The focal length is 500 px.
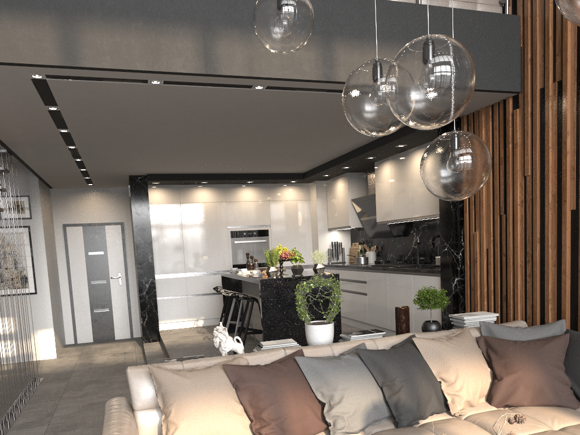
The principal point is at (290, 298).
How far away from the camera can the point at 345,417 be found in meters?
2.83

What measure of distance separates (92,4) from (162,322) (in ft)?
17.9

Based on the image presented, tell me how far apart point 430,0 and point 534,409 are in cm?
317

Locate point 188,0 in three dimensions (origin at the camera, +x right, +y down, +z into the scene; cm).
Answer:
(-66, -194, 323)

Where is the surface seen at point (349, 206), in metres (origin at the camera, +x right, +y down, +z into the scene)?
(0.90, -1.40, 7.57)

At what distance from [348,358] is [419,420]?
0.57m

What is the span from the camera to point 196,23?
3253mm

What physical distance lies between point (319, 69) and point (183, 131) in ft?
5.93

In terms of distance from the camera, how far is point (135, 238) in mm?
7422

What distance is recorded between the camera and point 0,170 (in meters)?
5.10

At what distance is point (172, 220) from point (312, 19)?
671cm

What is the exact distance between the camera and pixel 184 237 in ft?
26.2

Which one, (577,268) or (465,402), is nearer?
(465,402)

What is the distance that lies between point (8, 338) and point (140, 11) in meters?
5.65

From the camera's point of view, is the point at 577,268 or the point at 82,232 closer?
the point at 577,268

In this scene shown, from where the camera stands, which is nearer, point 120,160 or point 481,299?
point 481,299

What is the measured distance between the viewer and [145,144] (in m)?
5.31

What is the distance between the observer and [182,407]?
8.80ft

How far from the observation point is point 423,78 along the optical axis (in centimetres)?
125

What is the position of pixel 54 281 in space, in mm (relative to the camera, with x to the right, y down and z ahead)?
(-3737, -261, 7873)

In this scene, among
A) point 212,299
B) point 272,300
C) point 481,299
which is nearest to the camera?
point 481,299

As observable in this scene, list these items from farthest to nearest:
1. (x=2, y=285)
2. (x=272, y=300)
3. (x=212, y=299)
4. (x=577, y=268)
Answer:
(x=212, y=299)
(x=2, y=285)
(x=272, y=300)
(x=577, y=268)

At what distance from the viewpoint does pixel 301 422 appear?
9.18 feet
